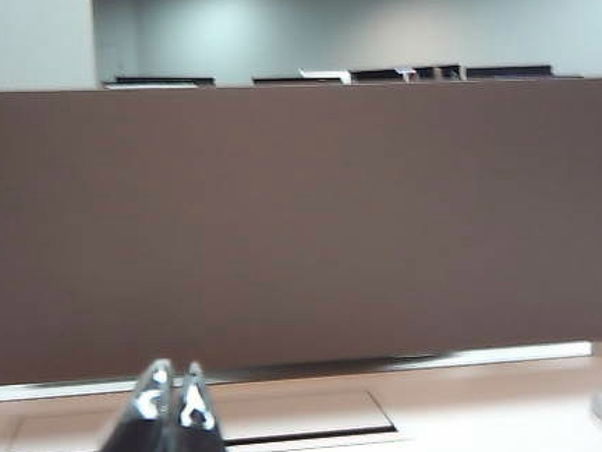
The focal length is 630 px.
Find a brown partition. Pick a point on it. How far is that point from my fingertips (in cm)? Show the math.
Where the fingertips would meet: at (177, 390), depth: about 9.5 cm
Brown partition: at (227, 226), depth: about 71.3 cm
Forward = object depth - fingertip depth = 71.3 - 9.5 = 61.8 cm
Right of the fingertips: about -0.3 cm
Down from the fingertips: about 6.3 cm
Straight-line distance = sqrt(forward^2 + right^2 + down^2) = sqrt(61.8^2 + (-0.3)^2 + 6.3^2) = 62.1 cm
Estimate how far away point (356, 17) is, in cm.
412.5
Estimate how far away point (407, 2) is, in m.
4.05
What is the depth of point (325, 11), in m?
4.15
